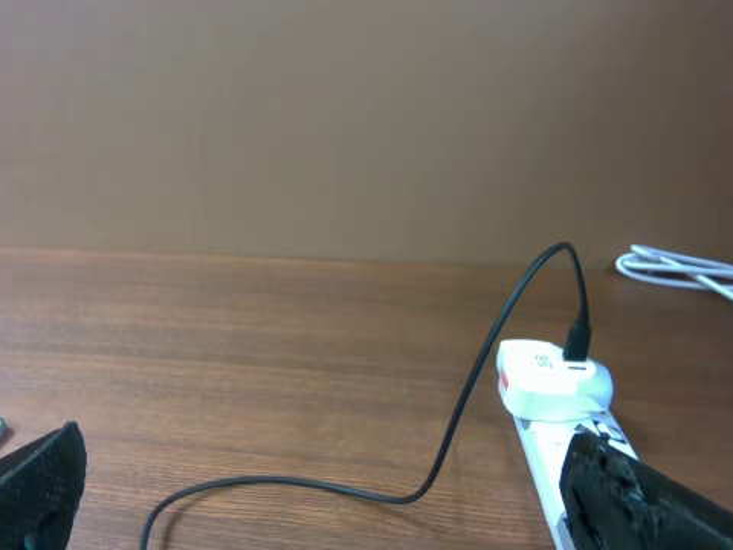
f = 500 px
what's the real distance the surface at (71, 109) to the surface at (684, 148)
The surface at (684, 148) lies at a distance from the surface at (71, 109) of about 70.5 cm.
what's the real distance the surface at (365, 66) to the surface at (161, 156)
The surface at (161, 156) lies at a distance from the surface at (365, 66) of about 26.4 cm.
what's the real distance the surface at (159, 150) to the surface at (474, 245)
The surface at (474, 245) lies at a distance from the surface at (159, 150) of about 40.3 cm.
